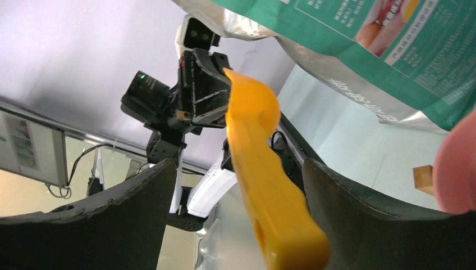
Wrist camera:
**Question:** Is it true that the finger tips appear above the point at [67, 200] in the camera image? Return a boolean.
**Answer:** True.

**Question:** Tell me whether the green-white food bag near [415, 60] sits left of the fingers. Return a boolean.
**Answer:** False

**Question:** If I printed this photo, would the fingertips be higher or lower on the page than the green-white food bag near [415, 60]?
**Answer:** In the photo, the fingertips appear lower than the green-white food bag near [415, 60].

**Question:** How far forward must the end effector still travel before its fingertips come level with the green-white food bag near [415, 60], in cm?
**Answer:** 9.4cm in the pointing direction.

